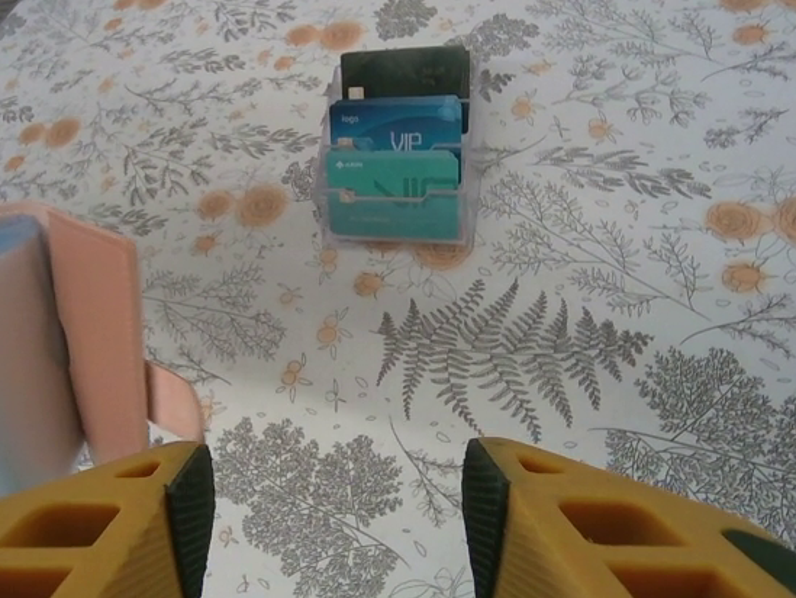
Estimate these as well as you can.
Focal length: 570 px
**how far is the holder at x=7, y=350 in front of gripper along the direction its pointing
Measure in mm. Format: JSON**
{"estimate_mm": 97}

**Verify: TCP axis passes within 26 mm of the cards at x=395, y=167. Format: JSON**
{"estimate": false}

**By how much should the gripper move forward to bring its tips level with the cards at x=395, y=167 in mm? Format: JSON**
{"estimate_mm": 296}

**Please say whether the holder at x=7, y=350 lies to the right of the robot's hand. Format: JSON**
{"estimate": false}

